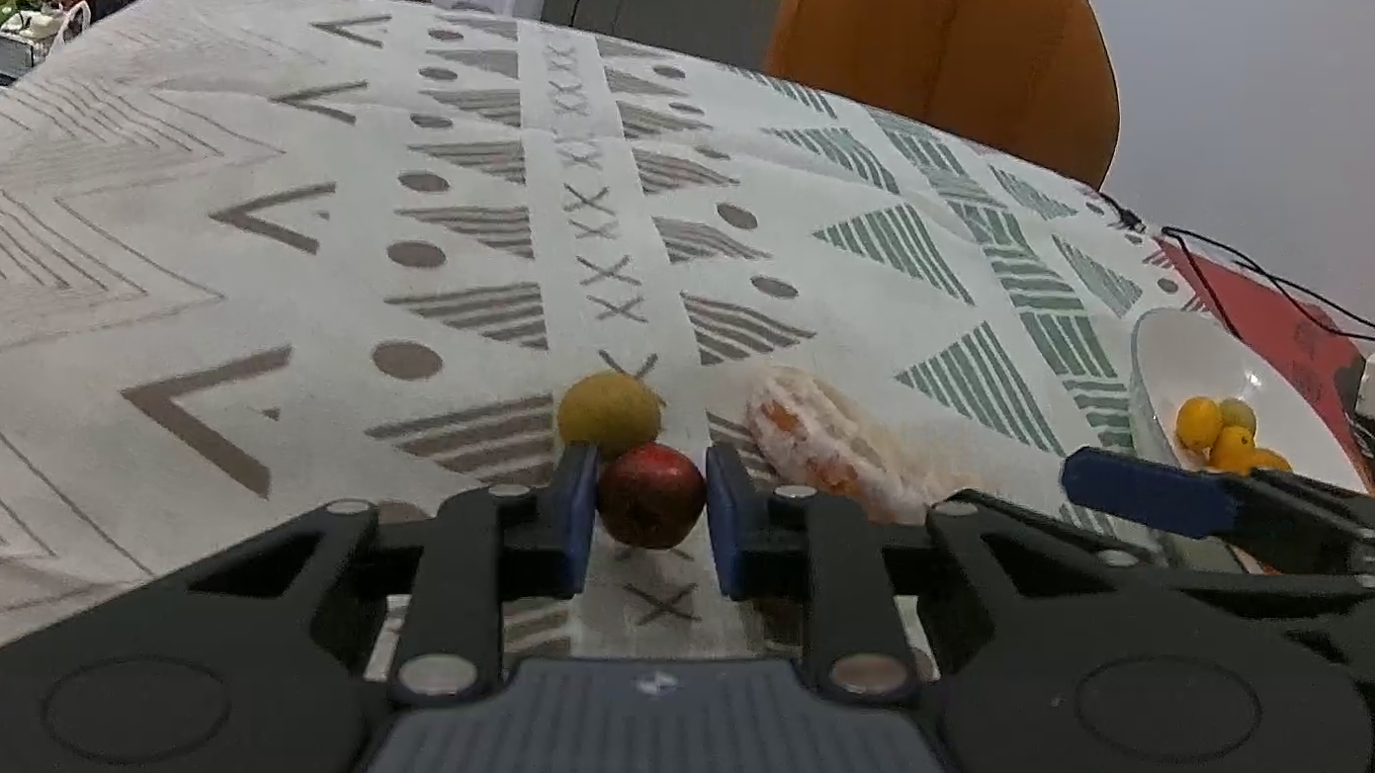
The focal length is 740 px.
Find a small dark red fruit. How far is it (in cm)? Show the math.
Location: (648, 491)
Edge pixels: (626, 543), (673, 450)
Size in pixels = sqrt((673 - 626)^2 + (543 - 450)^2) = 104 px
True size: about 2.0 cm
Depth = focal length * true size / size in pixels = 740 * 2.0 / 104 = 14.2 cm
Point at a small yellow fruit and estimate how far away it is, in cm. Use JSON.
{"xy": [1197, 425], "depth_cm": 26.0}
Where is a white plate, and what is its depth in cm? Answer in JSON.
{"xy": [1186, 354], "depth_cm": 29.1}
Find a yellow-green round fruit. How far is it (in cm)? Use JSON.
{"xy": [610, 411], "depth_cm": 17.1}
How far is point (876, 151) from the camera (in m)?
0.397
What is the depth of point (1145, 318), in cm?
27.6
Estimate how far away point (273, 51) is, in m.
0.302
